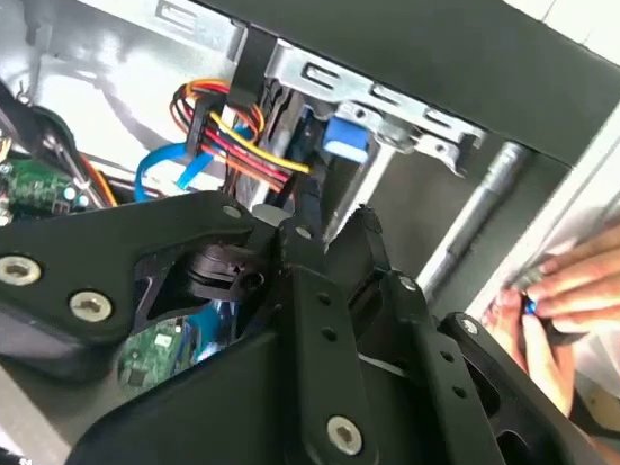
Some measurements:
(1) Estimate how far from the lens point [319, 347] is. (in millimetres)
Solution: 76mm
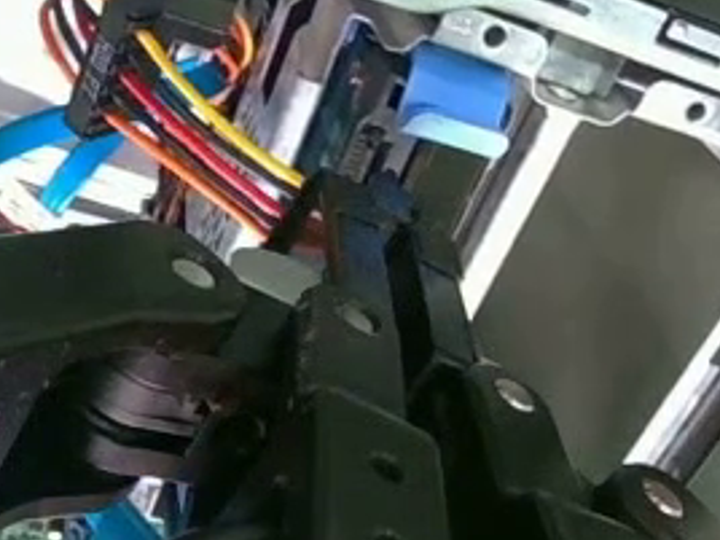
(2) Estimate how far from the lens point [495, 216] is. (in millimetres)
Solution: 179mm
